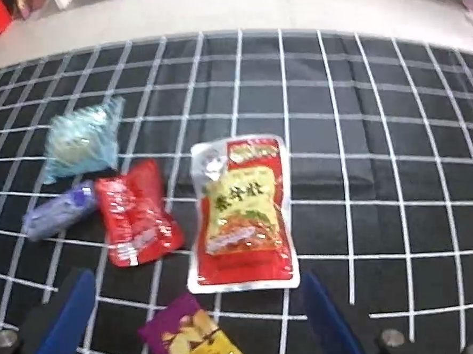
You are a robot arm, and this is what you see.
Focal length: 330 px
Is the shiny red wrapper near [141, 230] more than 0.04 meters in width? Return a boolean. true
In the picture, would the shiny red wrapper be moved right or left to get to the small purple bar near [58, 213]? left
